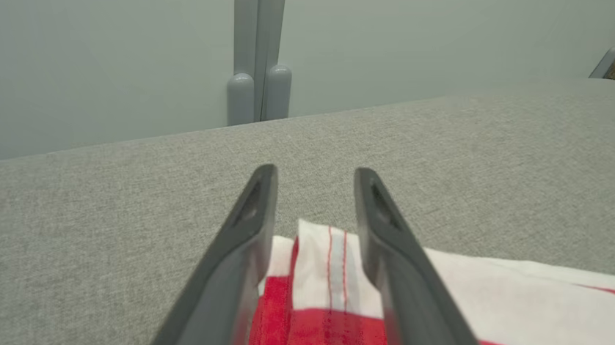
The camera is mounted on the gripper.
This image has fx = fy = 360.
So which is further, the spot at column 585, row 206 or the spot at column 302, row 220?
spot at column 585, row 206
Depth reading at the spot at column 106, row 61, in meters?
0.399
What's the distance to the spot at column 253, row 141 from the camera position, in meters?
0.212
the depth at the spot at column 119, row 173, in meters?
0.175
